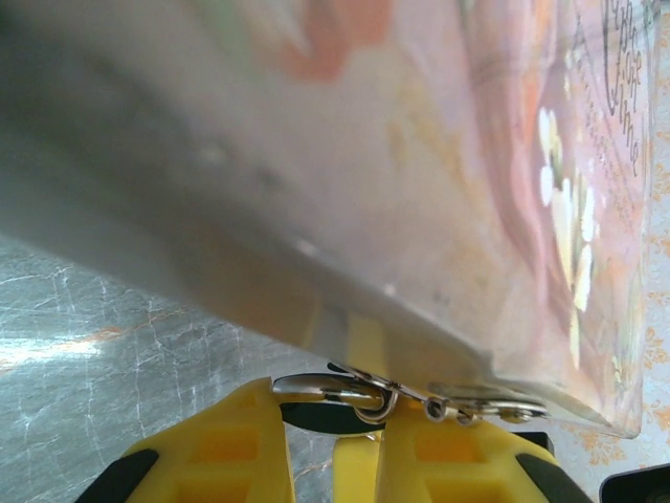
(1) Looking at this photo, what's the depth of pixel <284, 403> (inches)? Answer in a sentence.
Solution: Pixel <284, 403> lies at roughly 3.2 inches from the camera.
(2) Taking depth into account, what's the distance between pixel <53, 447> and pixel <241, 366> (inches)? Answer in a sentence.
Solution: Going straight from pixel <53, 447> to pixel <241, 366> covers 3.4 inches.
(3) How far is pixel <283, 409> to pixel <70, 397> (inches)? Answer in a sentence.
Solution: A string stretched from pixel <283, 409> to pixel <70, 397> would measure 4.6 inches.
(4) How far would I have to move to get from pixel <206, 320> to pixel <284, 403> in a straight line (inches)? Answer in a sentence.
Solution: The vector from pixel <206, 320> to pixel <284, 403> has a length of 4.7 inches.
(5) I need to know which is nearer the camera, pixel <24, 405> or pixel <241, 366>. Answer in a sentence.
Solution: Of pixel <24, 405> and pixel <241, 366>, the camera is closer to pixel <24, 405>.
